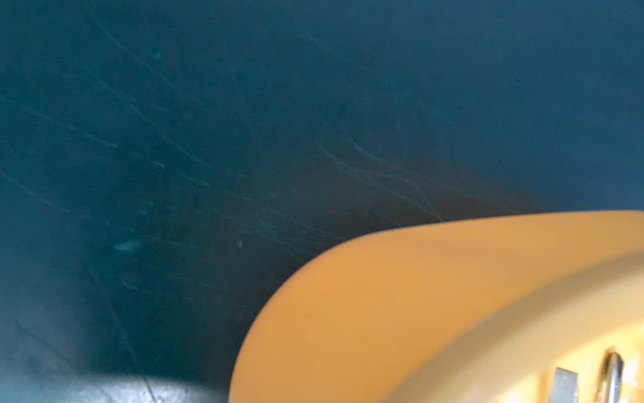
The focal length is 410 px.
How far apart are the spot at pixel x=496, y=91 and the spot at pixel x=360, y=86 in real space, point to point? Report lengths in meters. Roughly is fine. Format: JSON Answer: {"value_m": 0.04}
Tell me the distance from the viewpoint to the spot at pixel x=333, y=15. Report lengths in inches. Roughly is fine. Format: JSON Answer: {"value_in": 4}
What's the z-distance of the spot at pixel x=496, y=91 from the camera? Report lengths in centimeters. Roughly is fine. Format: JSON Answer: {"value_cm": 12}
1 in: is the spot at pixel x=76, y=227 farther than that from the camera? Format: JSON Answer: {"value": true}
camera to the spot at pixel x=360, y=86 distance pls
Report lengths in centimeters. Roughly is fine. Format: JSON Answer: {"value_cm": 11}
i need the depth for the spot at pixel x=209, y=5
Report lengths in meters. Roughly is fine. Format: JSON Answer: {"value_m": 0.09}
